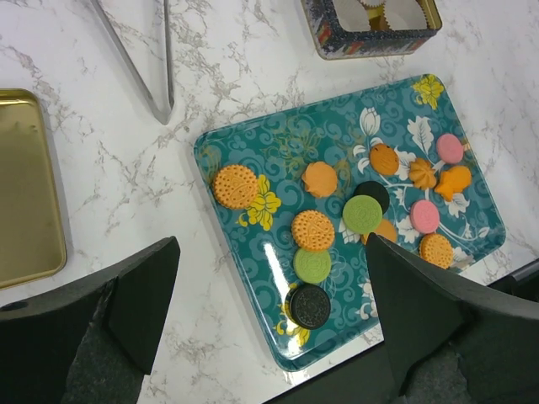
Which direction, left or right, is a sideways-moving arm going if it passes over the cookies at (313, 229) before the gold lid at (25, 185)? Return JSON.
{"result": "left"}
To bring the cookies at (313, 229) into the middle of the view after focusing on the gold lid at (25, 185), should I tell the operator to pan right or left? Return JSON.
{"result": "right"}
